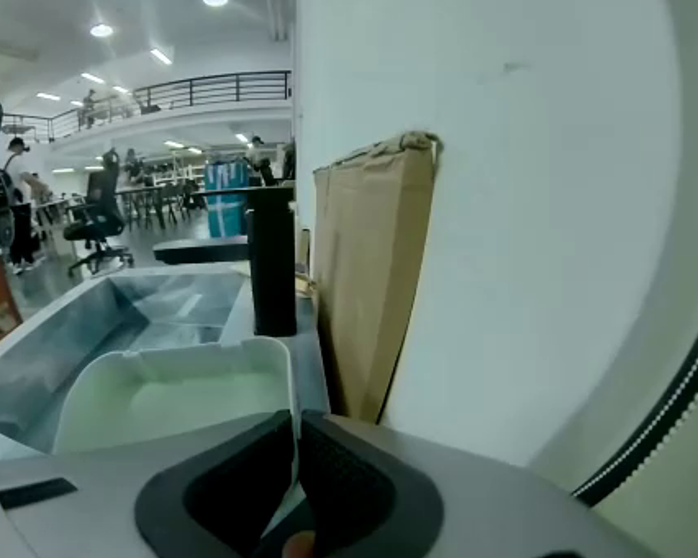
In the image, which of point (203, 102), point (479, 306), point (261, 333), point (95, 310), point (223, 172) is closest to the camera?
point (479, 306)

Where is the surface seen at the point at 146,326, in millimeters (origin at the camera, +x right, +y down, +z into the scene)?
(-460, 111, 444)

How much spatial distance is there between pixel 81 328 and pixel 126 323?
0.419 ft

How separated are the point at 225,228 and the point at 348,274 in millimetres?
2595

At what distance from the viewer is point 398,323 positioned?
0.473 ft

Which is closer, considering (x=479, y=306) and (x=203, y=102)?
(x=479, y=306)

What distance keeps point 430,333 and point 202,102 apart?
22.991 ft

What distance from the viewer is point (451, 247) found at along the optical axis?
10.3cm

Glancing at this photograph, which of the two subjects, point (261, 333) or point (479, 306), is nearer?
point (479, 306)

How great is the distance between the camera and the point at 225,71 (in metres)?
4.45

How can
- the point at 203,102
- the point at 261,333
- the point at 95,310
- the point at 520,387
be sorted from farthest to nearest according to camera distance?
the point at 203,102 > the point at 95,310 > the point at 261,333 > the point at 520,387

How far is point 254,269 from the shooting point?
0.25m

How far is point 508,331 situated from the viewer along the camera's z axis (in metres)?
0.07

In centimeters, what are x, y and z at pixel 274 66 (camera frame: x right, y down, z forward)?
(-163.1, -540.3, 489.1)

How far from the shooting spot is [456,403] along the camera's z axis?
95 millimetres

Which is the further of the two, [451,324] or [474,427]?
[451,324]

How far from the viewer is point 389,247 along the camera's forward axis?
13.4 cm

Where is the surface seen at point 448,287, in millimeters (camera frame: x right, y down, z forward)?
(43, 3, 106)

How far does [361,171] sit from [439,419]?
6.93 inches

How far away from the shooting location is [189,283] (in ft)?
1.44

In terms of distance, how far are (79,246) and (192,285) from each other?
2793 mm

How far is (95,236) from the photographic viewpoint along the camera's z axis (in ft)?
5.03

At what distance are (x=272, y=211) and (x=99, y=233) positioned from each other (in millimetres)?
2583
